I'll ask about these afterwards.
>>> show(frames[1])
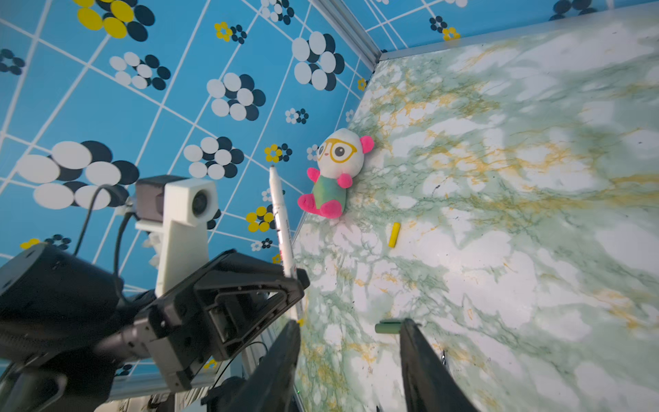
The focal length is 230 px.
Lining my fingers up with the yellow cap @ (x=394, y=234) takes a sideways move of 3.3 in to the right.
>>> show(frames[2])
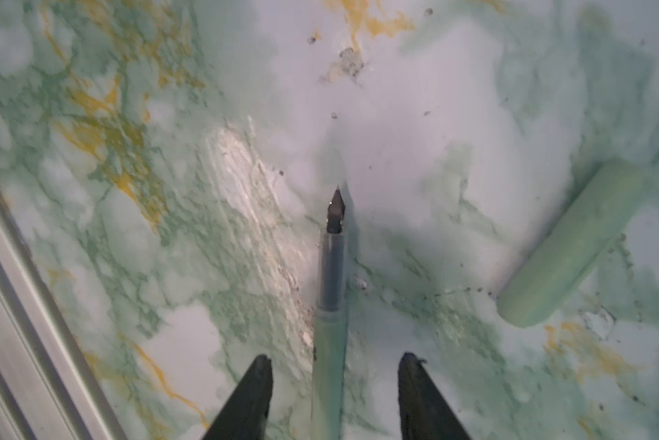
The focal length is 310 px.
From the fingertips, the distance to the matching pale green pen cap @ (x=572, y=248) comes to 3.3 in.
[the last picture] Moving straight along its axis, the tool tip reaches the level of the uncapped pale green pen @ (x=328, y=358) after 0.5 in.
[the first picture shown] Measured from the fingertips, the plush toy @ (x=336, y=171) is 16.0 in away.
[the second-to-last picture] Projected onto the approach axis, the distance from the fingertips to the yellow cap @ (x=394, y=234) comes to 10.6 in.
